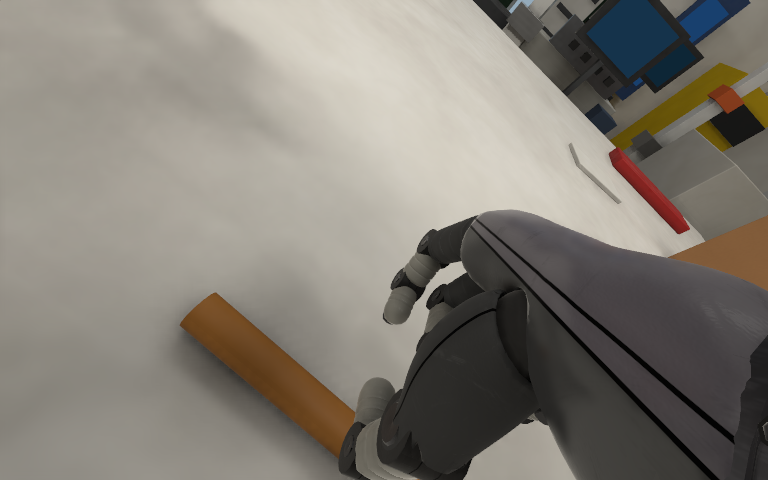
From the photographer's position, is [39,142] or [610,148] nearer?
[39,142]

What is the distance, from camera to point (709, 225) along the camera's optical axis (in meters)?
2.483

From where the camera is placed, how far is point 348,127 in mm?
472

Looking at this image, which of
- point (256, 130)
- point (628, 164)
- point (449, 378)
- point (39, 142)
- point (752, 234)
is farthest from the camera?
point (628, 164)

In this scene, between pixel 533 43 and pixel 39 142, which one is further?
pixel 533 43

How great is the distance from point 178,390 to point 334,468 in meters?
0.120

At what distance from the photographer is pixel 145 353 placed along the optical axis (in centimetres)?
20.3

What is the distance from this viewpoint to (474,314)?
7.6 cm

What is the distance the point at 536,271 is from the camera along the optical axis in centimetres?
7.3

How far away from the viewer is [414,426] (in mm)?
83

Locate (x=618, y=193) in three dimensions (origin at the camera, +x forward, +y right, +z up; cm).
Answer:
(141.6, 104.2, 20.7)

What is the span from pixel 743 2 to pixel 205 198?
5.188 metres

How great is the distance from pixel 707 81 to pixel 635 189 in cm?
296.3

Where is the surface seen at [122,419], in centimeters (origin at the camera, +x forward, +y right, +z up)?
(18.2, -14.9, -10.3)

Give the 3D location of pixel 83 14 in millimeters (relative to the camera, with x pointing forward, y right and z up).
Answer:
(312, -295, 221)

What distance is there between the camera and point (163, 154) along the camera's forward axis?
282 mm

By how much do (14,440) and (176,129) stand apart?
25.2cm

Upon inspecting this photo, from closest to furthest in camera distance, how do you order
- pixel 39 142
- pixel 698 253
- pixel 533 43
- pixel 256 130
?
1. pixel 39 142
2. pixel 256 130
3. pixel 698 253
4. pixel 533 43

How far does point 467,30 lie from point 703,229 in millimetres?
2555

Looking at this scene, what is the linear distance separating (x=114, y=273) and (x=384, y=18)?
0.892 m

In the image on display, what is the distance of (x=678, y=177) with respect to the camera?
100.73 inches

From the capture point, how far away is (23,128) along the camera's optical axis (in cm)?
23.1

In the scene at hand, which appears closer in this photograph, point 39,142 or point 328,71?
point 39,142
